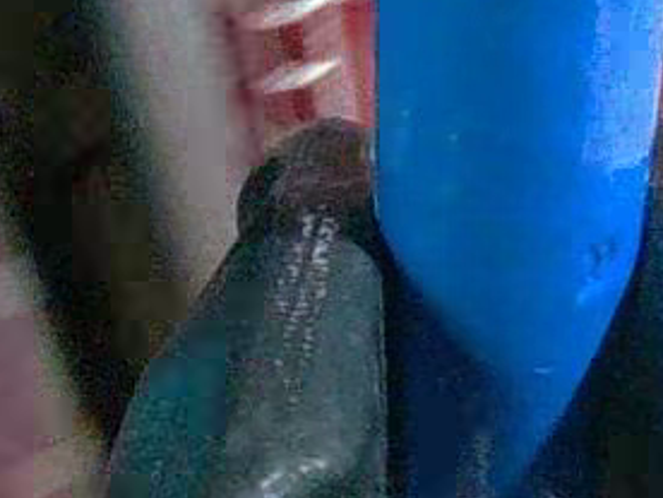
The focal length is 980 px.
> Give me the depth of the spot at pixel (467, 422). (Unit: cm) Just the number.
7.1
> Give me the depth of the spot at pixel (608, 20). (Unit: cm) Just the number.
5.4
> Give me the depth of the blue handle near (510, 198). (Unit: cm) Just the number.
6.0
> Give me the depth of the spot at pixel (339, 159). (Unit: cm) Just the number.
7.7
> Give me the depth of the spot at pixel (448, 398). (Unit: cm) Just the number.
7.0
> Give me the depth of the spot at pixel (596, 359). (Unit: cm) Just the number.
6.8
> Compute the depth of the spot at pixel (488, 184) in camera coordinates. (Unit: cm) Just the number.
6.0
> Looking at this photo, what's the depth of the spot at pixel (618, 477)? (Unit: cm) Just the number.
7.1
